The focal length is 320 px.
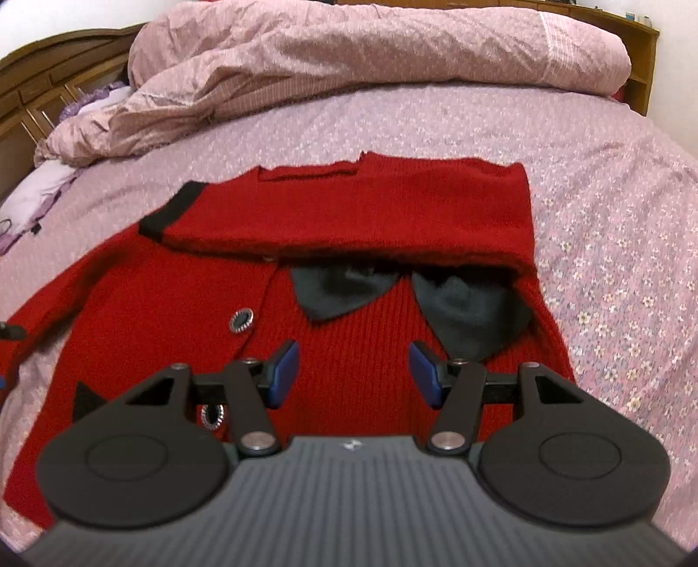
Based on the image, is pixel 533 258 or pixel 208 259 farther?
pixel 208 259

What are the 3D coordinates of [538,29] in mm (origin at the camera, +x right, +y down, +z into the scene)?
(446, -578, 522)

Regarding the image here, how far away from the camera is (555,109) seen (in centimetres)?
46.5

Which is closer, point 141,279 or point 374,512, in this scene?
point 374,512

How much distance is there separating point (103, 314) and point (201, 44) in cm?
109.4

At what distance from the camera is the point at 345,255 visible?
245mm

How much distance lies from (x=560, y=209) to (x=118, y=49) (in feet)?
6.978

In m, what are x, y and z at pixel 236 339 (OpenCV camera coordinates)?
(-0.082, 0.049, 0.213)

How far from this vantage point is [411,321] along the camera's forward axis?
20.7cm

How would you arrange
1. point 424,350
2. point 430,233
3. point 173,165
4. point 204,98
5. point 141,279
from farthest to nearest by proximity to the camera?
1. point 204,98
2. point 173,165
3. point 141,279
4. point 430,233
5. point 424,350

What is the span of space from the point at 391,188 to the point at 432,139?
170 mm

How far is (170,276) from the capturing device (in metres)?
0.273

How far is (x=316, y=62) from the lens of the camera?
571 mm

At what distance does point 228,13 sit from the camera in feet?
2.709

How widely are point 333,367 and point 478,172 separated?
0.219 meters

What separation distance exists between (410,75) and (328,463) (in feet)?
2.314

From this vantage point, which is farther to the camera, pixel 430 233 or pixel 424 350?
pixel 430 233

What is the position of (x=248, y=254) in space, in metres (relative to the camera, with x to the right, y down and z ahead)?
(-0.093, -0.013, 0.277)

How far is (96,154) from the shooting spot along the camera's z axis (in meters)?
0.687

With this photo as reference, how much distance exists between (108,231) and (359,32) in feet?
1.921

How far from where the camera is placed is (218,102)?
593mm

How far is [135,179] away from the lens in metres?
0.519

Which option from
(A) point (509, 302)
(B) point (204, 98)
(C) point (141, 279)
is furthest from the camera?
(B) point (204, 98)
